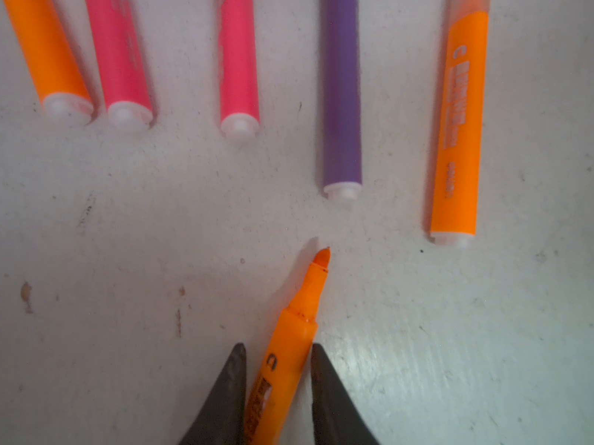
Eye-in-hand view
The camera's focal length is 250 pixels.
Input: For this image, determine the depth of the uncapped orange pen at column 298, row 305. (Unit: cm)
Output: Roughly 9.5 cm.
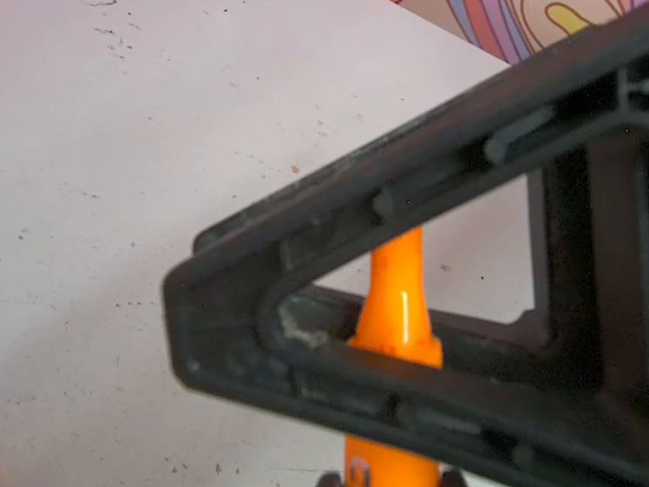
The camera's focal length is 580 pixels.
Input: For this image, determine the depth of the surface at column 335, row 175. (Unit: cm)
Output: Roughly 7.5 cm.
